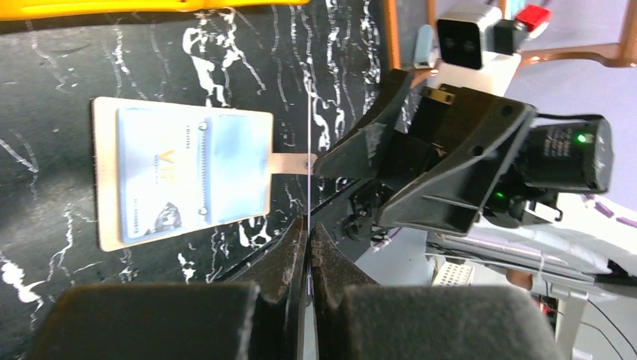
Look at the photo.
The object at (154, 176): how long (mm)? Answer: 95 mm
gripper aperture needed for the object at (154, 176) (mm)? Answer: 66 mm
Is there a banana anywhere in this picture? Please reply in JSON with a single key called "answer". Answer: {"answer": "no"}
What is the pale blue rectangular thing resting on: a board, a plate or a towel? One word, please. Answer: Board
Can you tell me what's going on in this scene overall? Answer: A black mechanical arm reaches in from the right over a dark surface with white marble-like veins. A light tan board with a handle lies there with a pale blue rectangular item on it, and part of something yellow shows along the top edge. Cables and other equipment are visible in the background on the right.
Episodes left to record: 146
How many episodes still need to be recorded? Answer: 146 episodes
